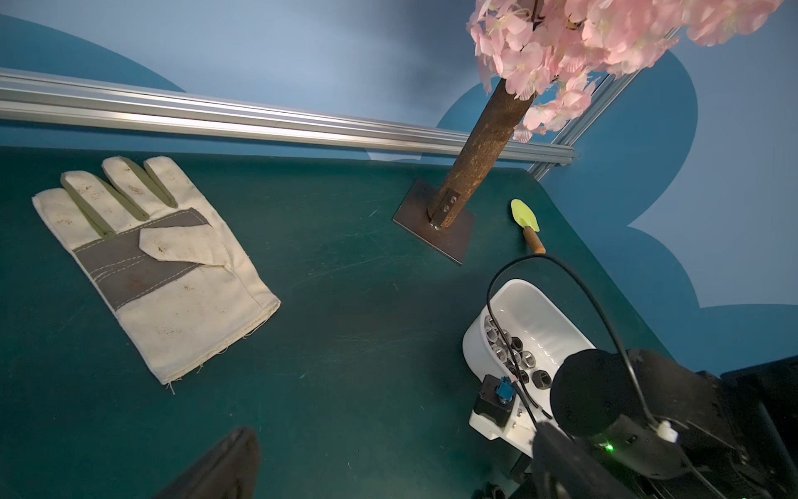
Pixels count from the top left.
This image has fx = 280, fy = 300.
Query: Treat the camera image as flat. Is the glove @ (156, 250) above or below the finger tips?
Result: The glove @ (156, 250) appears above the finger tips in the camera image.
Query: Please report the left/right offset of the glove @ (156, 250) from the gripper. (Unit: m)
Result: For the glove @ (156, 250): 0.251 m left.
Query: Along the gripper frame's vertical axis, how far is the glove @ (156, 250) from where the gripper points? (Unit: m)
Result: Move the gripper 0.031 m down.
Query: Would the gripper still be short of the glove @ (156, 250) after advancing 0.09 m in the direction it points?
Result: yes
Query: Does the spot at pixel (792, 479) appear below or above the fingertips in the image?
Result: The spot at pixel (792, 479) appears below the fingertips in the image.
